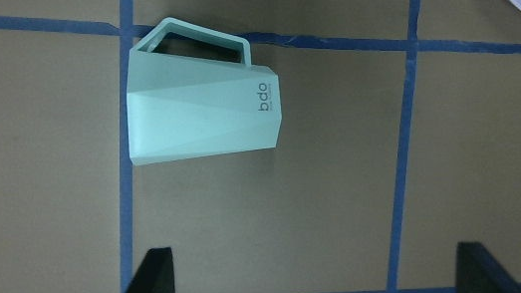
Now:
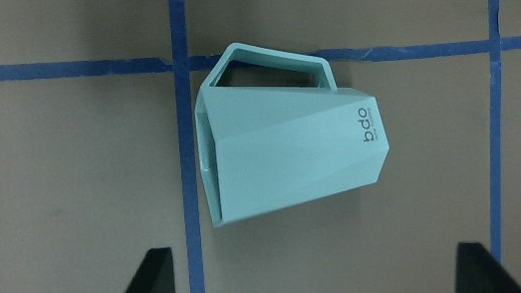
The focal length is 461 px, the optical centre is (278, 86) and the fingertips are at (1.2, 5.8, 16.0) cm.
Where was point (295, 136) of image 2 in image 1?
[198, 98]
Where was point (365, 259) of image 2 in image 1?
[274, 213]
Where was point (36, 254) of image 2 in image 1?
out of view
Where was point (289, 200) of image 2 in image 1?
[186, 150]
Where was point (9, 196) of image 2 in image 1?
out of view
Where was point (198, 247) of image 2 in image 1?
[129, 183]
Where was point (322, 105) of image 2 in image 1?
[228, 76]
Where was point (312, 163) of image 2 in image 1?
[209, 122]
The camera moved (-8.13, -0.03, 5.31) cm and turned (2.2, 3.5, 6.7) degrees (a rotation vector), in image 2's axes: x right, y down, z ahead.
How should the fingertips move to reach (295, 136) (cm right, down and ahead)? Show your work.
Match in image 1: (198, 98)
Lens distortion: small
With the camera's turn undone = (198, 98) rotated by (-2.2, -3.5, -6.7) degrees = (172, 127)
Parallax in x = 172 - 295 = -123 px
Pixels from centre = 172 - 278 = -106 px
Depth = (focal length * move right - pixels from centre * move ahead) / parallax = (461 * (-8.13) - (-106) * 5.31) / (-123) = (-3747.93 - (-562.86)) / (-123) = -3185.07 / (-123) = 25.9 cm
Right of the camera = (x - centre x) * depth / focal length = (295 - 278) * 25.9 / 461 = 1.0 cm
Down from the camera = (y - centre y) * depth / focal length = (136 - 86) * 25.9 / 461 = 2.8 cm
From the fingertips = (right, down, depth) - fingertips = (1.0, 2.8, 25.9) - (1.2, 5.8, 16.0) = (-0.2, -3.0, 9.9) cm
Would the fingertips close on that exact spot? no
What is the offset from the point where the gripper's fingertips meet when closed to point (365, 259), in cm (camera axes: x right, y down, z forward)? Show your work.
Match in image 1: (274, 213)
Lens distortion: small
With the camera's turn undone = (274, 213) rotated by (-2.2, -3.5, -6.7) degrees = (262, 234)
Parallax in x = 262 - 365 = -103 px
Pixels from centre = 262 - 278 = -16 px
Depth = (focal length * move right - pixels from centre * move ahead) / parallax = (461 * (-8.13) - (-16) * 5.31) / (-103) = (-3747.93 - (-84.96)) / (-103) = -3662.97 / (-103) = 35.6 cm
Right of the camera = (x - centre x) * depth / focal length = (365 - 278) * 35.6 / 461 = 6.7 cm
Down from the camera = (y - centre y) * depth / focal length = (259 - 86) * 35.6 / 461 = 13.4 cm
From the fingertips = (right, down, depth) - fingertips = (6.7, 13.4, 35.6) - (1.2, 5.8, 16.0) = (5.5, 7.6, 19.6) cm
Would the fingertips close on that exact spot? no
